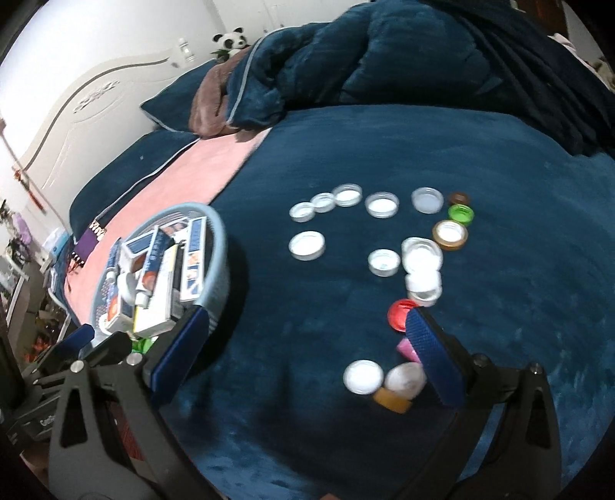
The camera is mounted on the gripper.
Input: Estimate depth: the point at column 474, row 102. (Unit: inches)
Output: 15.1in
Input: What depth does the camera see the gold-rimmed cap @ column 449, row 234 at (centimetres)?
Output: 23.3cm
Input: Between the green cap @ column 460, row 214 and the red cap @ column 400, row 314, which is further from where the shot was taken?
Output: the green cap
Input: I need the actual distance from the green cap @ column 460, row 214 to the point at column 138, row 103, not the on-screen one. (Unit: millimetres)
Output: 1364mm
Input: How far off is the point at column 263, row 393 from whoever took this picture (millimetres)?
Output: 194mm
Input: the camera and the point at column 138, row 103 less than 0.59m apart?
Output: no
